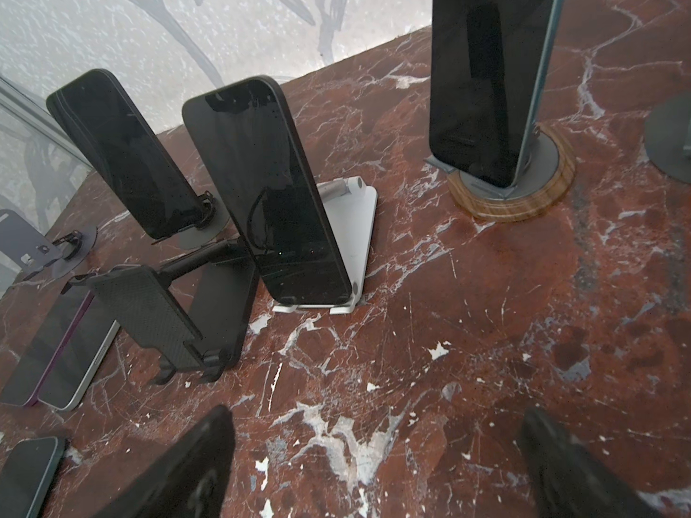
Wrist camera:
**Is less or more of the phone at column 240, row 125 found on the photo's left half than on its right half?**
more

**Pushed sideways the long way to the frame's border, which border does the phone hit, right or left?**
right

